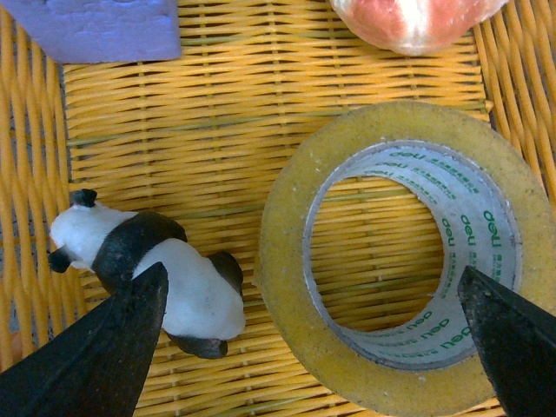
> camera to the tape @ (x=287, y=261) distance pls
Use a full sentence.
The tape @ (x=287, y=261) sits 0.115 m from the camera.
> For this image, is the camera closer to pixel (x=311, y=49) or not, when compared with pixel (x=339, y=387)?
no
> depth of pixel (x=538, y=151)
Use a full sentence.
Pixel (x=538, y=151) has a depth from the camera of 0.172 m.
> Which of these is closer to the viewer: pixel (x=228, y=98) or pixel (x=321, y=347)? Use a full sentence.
Depth-wise, of pixel (x=228, y=98) and pixel (x=321, y=347), the nearer is pixel (x=321, y=347).
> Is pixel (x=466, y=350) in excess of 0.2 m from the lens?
no
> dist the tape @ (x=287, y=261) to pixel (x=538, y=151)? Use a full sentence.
A straight line from the tape @ (x=287, y=261) to pixel (x=538, y=151) would be 0.147 m long.
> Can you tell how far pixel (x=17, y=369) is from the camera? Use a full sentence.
The picture puts pixel (x=17, y=369) at a depth of 0.061 m.
